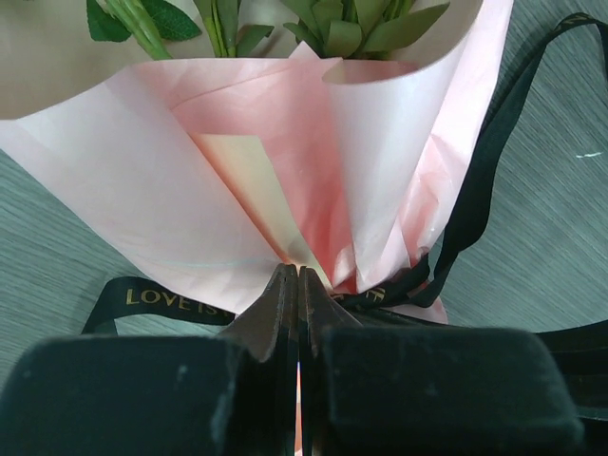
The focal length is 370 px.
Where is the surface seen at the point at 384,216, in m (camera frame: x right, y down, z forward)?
(0.029, -0.005, 0.138)

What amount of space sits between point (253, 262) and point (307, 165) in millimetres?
42

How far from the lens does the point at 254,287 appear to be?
0.489ft

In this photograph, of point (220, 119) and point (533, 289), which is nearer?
point (220, 119)

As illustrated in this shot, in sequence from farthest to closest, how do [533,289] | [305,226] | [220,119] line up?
[533,289] → [305,226] → [220,119]

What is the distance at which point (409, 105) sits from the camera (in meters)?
0.11

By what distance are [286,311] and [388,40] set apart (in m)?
0.12

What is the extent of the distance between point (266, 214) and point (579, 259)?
0.28m

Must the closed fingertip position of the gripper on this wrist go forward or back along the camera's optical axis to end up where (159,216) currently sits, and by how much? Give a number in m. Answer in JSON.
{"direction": "back", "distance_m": 0.025}

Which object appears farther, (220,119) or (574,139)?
(574,139)

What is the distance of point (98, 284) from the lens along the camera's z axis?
20.8cm

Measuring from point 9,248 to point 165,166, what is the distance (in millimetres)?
136

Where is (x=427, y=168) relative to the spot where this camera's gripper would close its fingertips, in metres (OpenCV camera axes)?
(0.056, -0.045, 0.010)

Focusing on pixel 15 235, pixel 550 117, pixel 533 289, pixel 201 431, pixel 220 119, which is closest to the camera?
pixel 201 431

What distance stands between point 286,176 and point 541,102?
0.667 feet

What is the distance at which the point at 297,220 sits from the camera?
14.0 cm

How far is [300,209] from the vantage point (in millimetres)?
139

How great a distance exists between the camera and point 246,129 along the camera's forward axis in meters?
0.12

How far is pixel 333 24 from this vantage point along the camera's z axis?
0.14 m

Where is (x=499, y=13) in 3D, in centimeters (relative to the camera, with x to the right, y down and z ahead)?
(7.6, -8.5, 14.4)

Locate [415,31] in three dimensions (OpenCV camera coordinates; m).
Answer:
(0.044, -0.079, 0.147)

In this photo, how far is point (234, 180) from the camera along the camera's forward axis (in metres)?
0.13

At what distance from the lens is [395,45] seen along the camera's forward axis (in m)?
0.15

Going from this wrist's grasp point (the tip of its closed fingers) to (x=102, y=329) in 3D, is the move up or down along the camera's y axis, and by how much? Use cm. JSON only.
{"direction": "down", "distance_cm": 3.5}

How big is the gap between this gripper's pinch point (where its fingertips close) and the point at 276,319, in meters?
0.06
